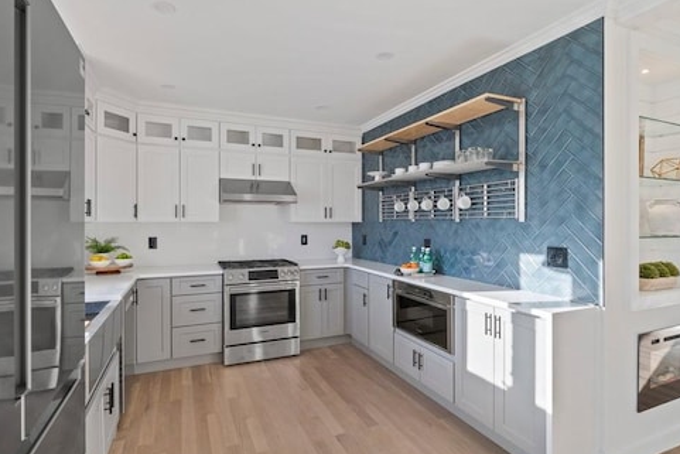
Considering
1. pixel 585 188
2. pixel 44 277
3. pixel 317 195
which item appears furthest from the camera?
pixel 317 195

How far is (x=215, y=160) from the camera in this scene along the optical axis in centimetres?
431

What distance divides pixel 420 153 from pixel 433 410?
2.41 m

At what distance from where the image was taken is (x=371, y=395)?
3.23m

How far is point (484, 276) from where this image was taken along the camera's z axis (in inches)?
125

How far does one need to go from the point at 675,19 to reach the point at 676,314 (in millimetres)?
1857

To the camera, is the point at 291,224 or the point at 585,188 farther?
the point at 291,224

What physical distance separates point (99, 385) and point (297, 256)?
3.07 meters

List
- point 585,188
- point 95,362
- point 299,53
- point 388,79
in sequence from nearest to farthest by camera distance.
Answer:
point 95,362, point 585,188, point 299,53, point 388,79

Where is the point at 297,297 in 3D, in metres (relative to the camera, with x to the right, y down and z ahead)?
(-0.46, 0.77, 4.17)

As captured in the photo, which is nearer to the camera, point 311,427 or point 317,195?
point 311,427

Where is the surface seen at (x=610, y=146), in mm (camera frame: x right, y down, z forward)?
(1563, -466, 2269)

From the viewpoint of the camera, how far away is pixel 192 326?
3829 mm

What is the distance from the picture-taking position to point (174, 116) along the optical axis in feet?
13.6

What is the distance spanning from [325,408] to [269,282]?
1481mm

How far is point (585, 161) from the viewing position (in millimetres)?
2355

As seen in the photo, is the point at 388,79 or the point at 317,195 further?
the point at 317,195

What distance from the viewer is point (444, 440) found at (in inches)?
101

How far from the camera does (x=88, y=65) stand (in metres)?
3.09

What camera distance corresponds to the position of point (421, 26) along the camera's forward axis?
8.27 ft

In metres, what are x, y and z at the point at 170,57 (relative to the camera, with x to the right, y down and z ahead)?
(-1.30, -1.30, 2.94)

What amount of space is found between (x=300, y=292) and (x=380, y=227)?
4.12 feet

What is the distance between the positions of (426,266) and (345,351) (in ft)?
4.59
